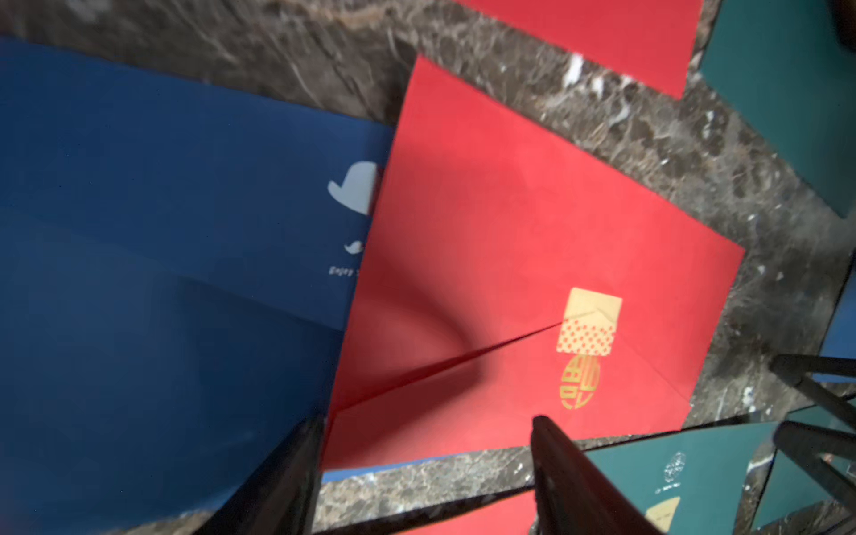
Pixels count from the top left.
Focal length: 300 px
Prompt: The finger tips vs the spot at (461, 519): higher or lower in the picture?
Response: higher

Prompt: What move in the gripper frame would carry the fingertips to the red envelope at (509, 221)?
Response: 3.2 centimeters right / 5.1 centimeters up / 3.9 centimeters forward

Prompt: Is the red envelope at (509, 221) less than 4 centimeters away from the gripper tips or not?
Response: no

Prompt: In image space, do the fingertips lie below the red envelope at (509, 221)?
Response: yes

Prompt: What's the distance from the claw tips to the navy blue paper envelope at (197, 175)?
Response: ~9.1 centimeters

